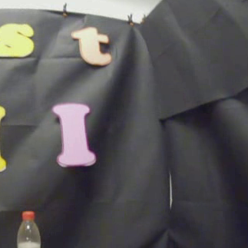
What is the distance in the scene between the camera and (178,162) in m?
1.068

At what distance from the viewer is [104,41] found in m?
1.297

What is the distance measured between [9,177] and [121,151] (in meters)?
0.504

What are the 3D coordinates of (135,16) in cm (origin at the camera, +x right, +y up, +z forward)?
(12.9, 82.6, 149.2)

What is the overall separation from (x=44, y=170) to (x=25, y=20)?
944 mm

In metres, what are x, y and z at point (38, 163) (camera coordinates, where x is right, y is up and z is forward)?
(-0.345, -0.178, 0.953)

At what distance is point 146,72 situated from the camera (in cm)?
128.9

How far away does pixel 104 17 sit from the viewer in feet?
4.519

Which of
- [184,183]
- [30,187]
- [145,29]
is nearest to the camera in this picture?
[30,187]

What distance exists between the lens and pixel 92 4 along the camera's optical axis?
1410 mm

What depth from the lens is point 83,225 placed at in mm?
956

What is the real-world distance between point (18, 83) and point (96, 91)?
0.360 meters

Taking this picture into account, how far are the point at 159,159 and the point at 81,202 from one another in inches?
16.61

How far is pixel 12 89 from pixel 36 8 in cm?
66.0

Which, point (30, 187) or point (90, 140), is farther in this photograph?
point (90, 140)

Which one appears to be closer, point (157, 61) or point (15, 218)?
point (15, 218)

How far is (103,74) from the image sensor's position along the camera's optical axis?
1206 mm

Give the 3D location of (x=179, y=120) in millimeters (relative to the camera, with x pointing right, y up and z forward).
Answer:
(251, 26, 1095)

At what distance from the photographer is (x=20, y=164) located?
3.022 feet

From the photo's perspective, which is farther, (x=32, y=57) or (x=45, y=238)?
(x=32, y=57)

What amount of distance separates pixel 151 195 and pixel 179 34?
87.1 cm

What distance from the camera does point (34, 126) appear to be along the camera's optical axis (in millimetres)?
1008

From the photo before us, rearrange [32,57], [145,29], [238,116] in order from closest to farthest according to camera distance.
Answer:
[238,116] < [32,57] < [145,29]
